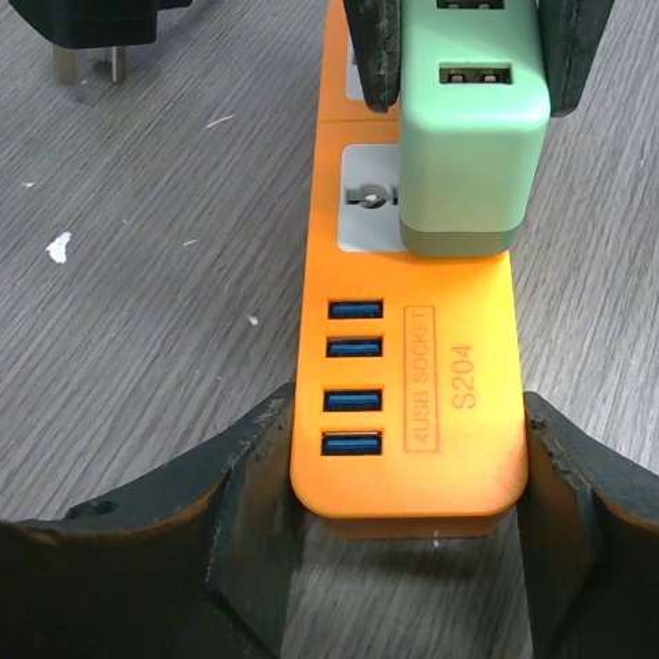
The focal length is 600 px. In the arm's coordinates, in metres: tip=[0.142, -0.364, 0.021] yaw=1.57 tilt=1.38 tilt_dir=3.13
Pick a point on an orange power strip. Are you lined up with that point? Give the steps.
Orange power strip: at (408, 463)
Spot straight below the gripper: (408, 404)
Error right in the picture ≈ -0.001 m
Error up in the picture ≈ -0.022 m
Picture right, in the arm's axes = (cos(yaw), sin(yaw)) = (cos(1.57), sin(1.57)) = (0.001, 1.000)
Picture up, in the arm's axes = (-sin(yaw), cos(yaw)) = (-1.000, 0.001)
Move = error right · picture right + error up · picture up = -0.001 · (0.001, 1.000) + (-0.022) · (-1.000, 0.001) = (0.022, -0.001) m
Goal = tip + move = (0.142, -0.364) + (0.022, -0.001) = (0.164, -0.365) m
Distance to move = √(0.022² + (-0.001)²) = 0.022 m
Lined up (within 0.02 m)? 0.022 ≥ 0.02, so no
